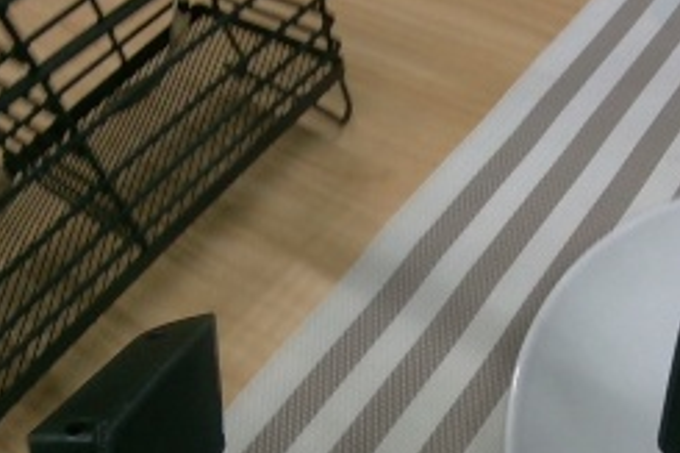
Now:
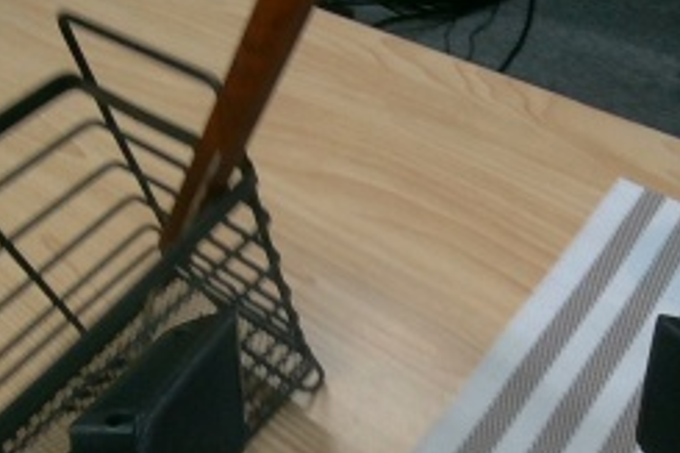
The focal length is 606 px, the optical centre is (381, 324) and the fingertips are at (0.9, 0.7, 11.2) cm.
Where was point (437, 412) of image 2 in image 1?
[464, 135]
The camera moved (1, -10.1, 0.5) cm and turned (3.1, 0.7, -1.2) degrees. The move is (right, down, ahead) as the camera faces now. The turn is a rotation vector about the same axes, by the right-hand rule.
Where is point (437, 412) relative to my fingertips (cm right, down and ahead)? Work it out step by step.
In image 1: (464, 135)
Lens distortion: small
Without the rotation = (464, 135) rotated by (-3.1, -0.7, 1.2) degrees = (459, 172)
Parallax in y = 172 - 412 = -240 px
Pixels from centre = 172 - 324 = -152 px
Depth = (focal length · move down - pixels from centre · move ahead) / parallax = (606 · (-10.1) - (-152) · 0.5) / (-240) = (-6120.6 - (-76)) / (-240) = -6044.6 / (-240) = 25.2 cm
Right of the camera = (x - centre x) · depth / focal length = (437 - 381) · 25.2 / 606 = 2.3 cm
Down from the camera = (y - centre y) · depth / focal length = (412 - 324) · 25.2 / 606 = 3.7 cm
From the fingertips = (right, down, depth) - fingertips = (2.3, 3.7, 25.2) - (0.9, 0.7, 11.2) = (1.4, 3.0, 14.0) cm
Between the fingers? no
